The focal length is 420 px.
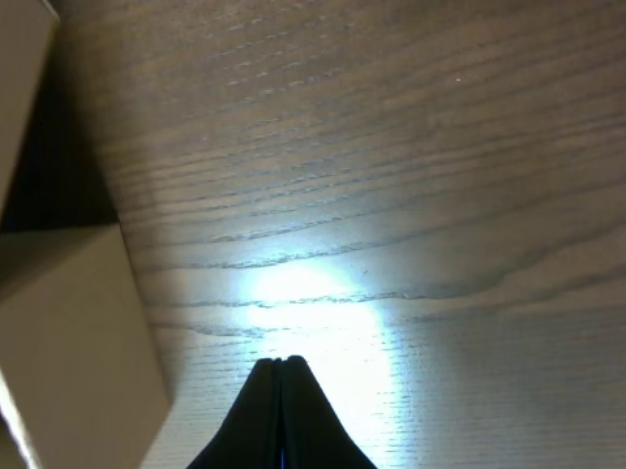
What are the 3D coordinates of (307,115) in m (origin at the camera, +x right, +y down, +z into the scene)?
(-0.003, -0.057, 0.201)

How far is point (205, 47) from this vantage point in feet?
0.640

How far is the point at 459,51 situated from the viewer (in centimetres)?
18.5

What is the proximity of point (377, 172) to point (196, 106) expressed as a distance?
9.5 cm

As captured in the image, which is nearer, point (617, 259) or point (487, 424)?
point (617, 259)

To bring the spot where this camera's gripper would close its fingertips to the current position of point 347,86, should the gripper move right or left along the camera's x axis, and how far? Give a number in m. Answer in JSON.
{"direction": "right", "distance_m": 0.023}

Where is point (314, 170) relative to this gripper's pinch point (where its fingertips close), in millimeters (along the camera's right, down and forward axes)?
(8, -66, 115)

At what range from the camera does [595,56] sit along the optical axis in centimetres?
18.0

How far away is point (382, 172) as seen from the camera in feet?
0.679

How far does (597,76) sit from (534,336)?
0.419 feet

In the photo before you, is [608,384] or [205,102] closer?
[205,102]

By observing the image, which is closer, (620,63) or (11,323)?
(11,323)

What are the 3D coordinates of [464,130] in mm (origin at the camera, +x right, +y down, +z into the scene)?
(68, -47, 196)

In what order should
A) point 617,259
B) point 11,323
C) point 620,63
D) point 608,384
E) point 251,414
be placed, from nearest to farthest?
point 251,414
point 11,323
point 620,63
point 617,259
point 608,384

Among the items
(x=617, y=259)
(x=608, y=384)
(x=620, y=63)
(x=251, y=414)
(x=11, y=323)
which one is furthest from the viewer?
(x=608, y=384)

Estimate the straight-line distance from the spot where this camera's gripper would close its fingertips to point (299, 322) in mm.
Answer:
149

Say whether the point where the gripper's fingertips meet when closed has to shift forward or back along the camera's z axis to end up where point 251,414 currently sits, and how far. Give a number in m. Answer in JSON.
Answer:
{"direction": "back", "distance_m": 0.029}

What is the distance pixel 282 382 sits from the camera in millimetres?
79

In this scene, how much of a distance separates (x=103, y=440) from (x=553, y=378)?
0.241 m

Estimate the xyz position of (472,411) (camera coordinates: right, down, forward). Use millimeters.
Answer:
(91, 102, 249)

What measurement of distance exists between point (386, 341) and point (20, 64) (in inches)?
8.91

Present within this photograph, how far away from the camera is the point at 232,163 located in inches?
8.42

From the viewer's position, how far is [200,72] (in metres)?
0.199

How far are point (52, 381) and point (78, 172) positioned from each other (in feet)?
0.363

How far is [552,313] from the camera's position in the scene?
222 mm

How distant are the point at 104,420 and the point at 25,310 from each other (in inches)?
3.18

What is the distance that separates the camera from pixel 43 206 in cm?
23.5
